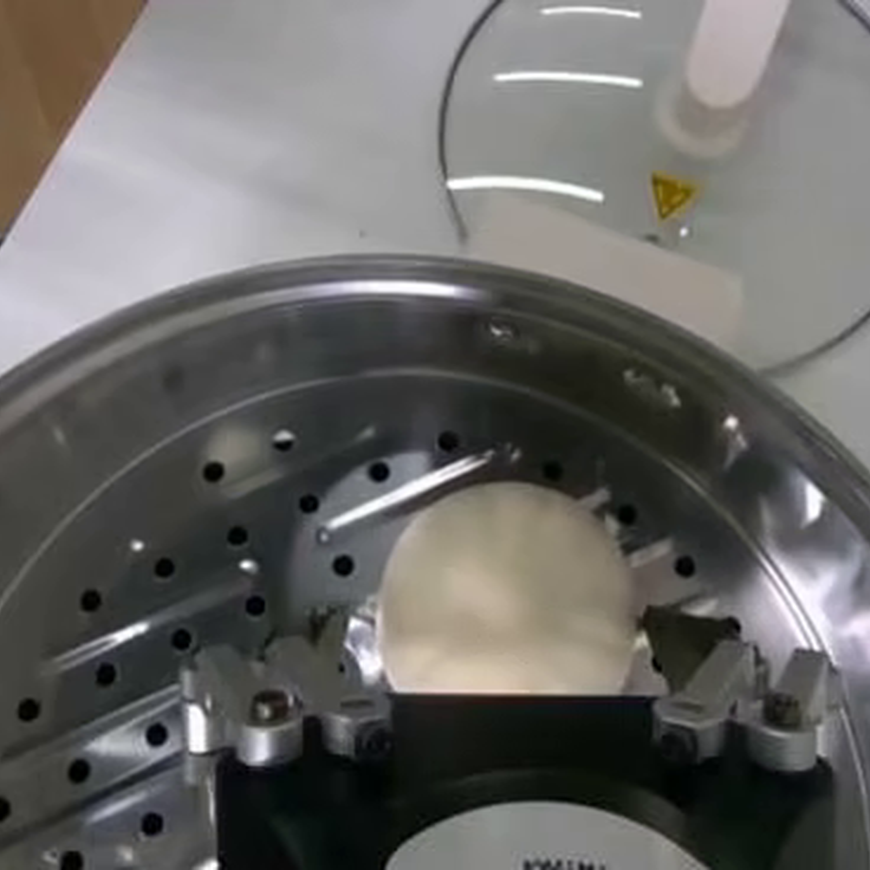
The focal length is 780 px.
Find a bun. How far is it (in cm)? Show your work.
Pixel: (497, 599)
Edge pixels: (381, 588), (632, 588)
Apparent size = 632 − 381 = 251 px
Real size ≈ 7.3 cm
Distance = focal length × real size ÷ apparent size = 780 × 7.3 ÷ 251 = 22.7 cm
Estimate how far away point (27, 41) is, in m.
1.32
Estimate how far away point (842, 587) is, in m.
0.21
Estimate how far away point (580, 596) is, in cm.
22.1
